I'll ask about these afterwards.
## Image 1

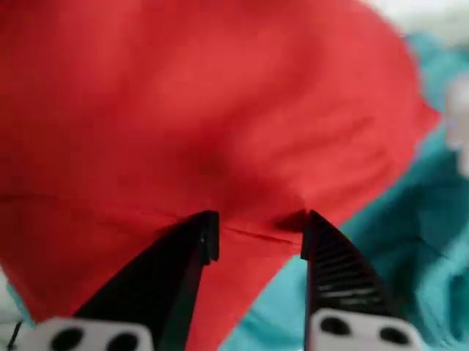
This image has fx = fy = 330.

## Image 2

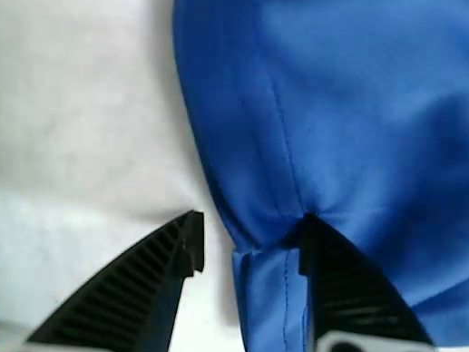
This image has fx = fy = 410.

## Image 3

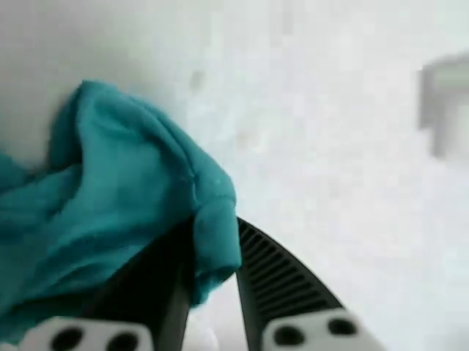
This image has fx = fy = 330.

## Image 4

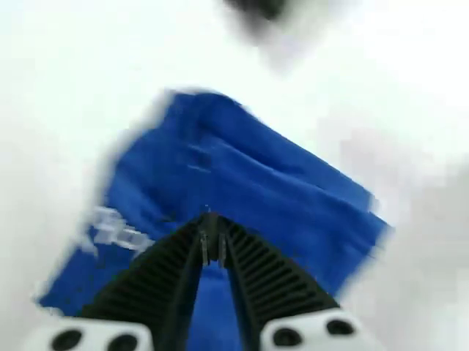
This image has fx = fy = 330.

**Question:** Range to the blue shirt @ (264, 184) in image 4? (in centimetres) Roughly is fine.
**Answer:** 19 cm.

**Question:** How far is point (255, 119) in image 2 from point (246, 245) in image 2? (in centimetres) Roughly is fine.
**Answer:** 4 cm.

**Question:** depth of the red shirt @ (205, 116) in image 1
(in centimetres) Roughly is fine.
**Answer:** 13 cm.

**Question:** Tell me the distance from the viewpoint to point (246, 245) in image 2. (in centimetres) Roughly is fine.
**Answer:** 14 cm.

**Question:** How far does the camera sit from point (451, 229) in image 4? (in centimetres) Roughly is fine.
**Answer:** 20 cm.

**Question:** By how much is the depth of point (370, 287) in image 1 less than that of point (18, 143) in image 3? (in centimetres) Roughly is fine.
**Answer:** 6 cm.

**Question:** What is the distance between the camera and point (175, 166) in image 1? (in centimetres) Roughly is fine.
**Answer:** 14 cm.

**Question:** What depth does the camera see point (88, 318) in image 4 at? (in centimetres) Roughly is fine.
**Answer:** 8 cm.

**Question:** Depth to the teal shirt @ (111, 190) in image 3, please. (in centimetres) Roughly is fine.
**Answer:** 13 cm.

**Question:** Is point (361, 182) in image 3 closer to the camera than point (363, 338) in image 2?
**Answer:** No.

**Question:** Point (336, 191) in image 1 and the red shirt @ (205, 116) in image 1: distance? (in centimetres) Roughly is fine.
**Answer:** 7 cm.

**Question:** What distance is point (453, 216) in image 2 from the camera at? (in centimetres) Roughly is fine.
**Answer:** 14 cm.

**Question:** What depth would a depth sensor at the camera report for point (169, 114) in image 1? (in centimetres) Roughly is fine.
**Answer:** 13 cm.

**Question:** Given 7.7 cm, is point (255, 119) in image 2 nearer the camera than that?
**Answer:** No.

